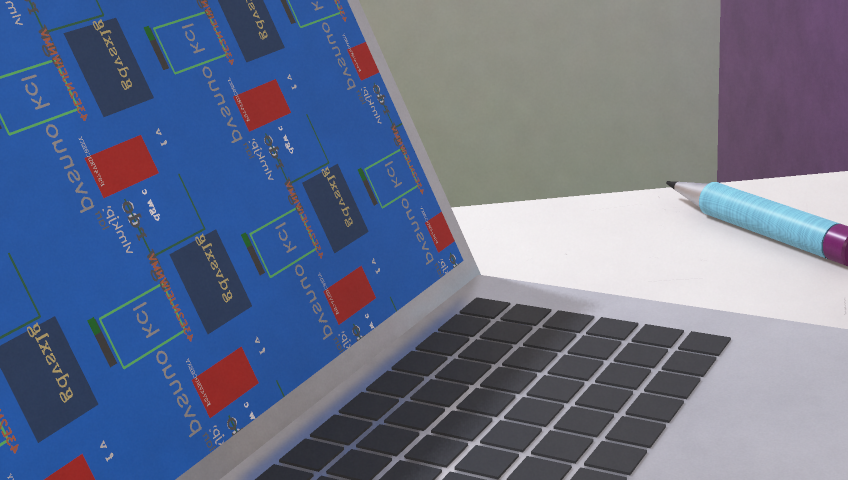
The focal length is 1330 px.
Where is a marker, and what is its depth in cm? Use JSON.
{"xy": [769, 218], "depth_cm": 64.2}
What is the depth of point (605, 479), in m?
0.426
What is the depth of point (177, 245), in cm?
45.6
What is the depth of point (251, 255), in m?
0.484
